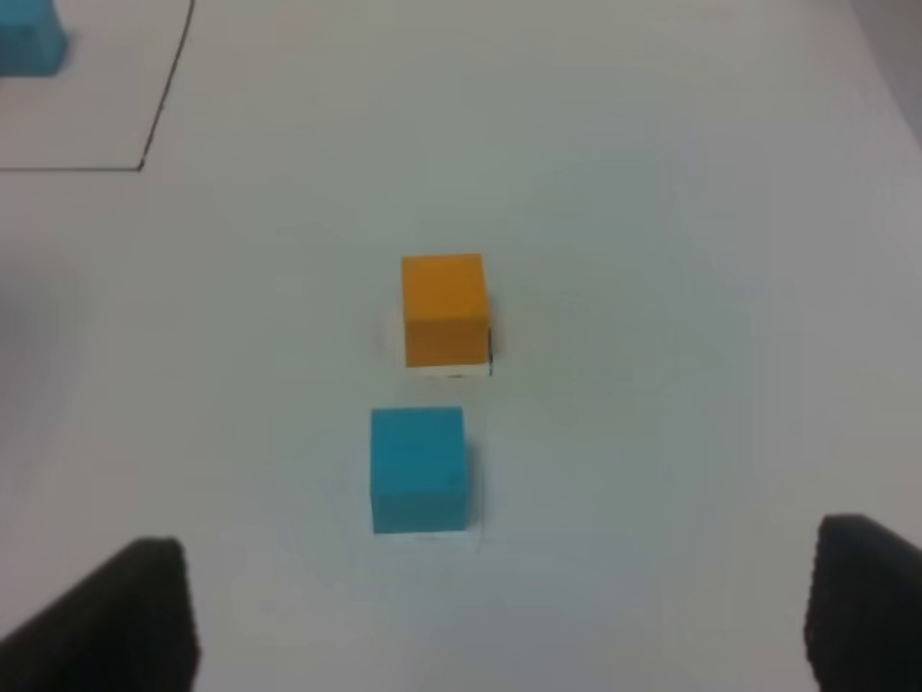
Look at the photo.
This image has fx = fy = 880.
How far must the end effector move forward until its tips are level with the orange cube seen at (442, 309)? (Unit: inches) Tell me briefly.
Approximately 11.4 inches.

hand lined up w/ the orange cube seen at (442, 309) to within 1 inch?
Nope

